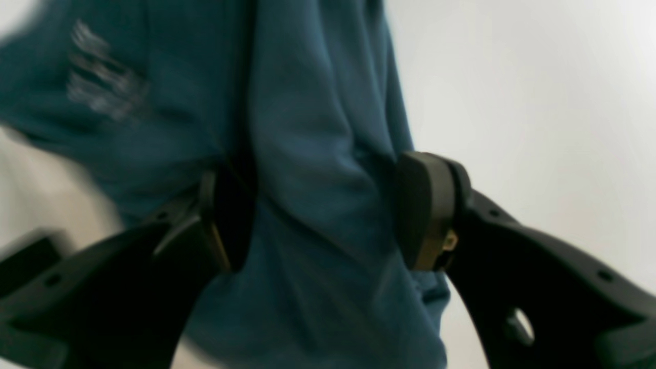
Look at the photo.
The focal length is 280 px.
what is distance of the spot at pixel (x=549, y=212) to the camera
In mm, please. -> 139 mm.
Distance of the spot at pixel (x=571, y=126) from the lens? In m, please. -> 0.125 m.
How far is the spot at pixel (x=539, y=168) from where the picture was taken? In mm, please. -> 132 mm.
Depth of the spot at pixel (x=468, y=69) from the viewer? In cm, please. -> 12.2 cm.
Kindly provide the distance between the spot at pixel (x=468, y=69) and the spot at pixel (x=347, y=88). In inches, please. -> 2.3 in.
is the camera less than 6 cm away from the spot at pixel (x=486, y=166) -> No.
